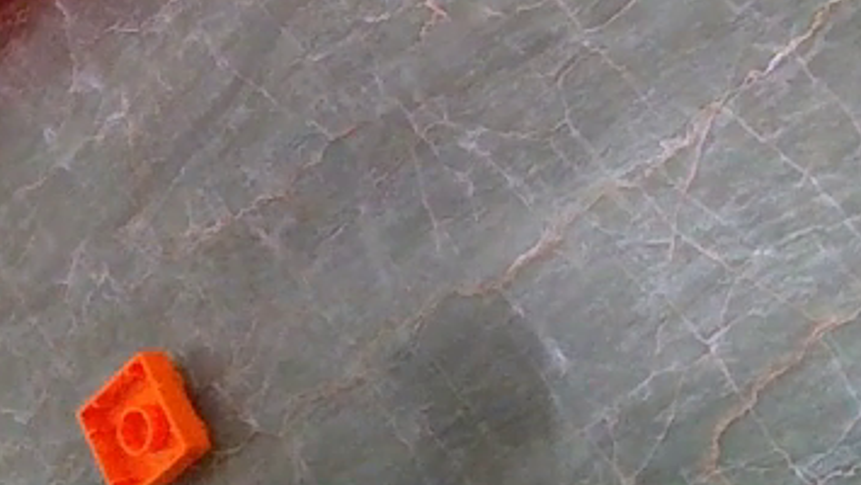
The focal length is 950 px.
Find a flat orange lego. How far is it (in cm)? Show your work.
Pixel: (146, 428)
Endpoints: (114, 374), (172, 481)
Span in pixels = √((172 − 114)² + (481 − 374)²) = 122 px
Physical span ≈ 3.4 cm
Depth = focal length × physical span / span in pixels = 950 × 3.4 / 122 = 26.5 cm
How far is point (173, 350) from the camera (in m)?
0.27
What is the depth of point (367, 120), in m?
0.24
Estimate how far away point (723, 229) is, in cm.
19.3
